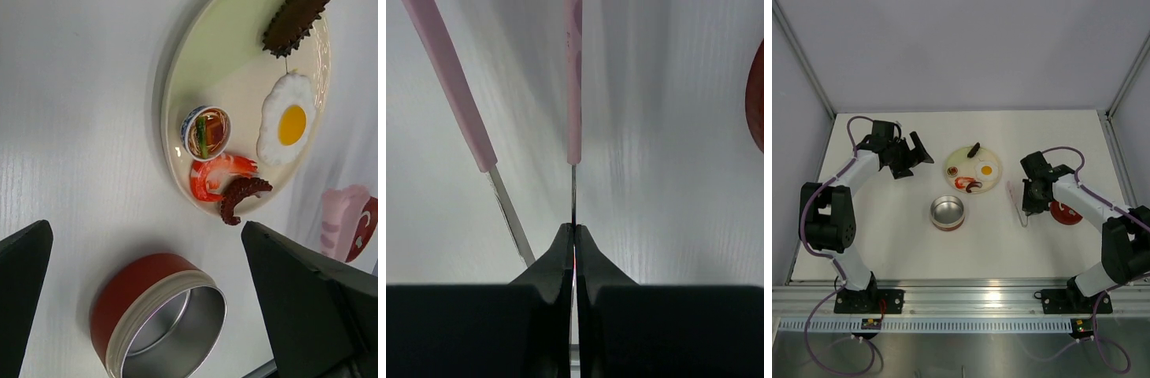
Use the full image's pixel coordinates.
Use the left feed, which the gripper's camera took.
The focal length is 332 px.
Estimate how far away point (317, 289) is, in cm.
8.6
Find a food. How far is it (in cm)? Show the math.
Position in the image: (288, 124)
Endpoints: (281, 164), (294, 73)
Apparent size = √((294 − 281)² + (164 − 73)²) = 92 px
Real size ≈ 8.9 cm
Distance = focal length × real size / apparent size = 332 × 8.9 / 92 = 32.1 cm
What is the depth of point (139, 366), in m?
0.302
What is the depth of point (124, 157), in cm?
24.3
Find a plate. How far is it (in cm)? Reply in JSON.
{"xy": [220, 56], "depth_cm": 25.4}
